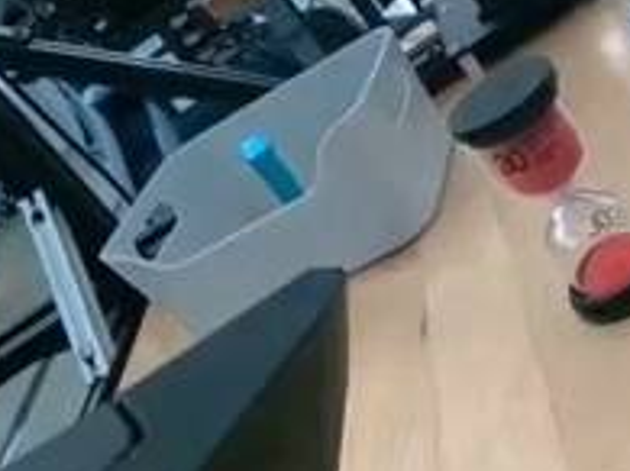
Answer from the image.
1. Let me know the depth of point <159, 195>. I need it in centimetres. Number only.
67.6
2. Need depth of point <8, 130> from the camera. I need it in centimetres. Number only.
71.7
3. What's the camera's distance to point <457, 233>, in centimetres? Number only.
55.5
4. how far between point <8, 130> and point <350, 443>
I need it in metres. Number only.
0.366
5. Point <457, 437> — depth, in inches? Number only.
16.5
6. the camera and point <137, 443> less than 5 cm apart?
No
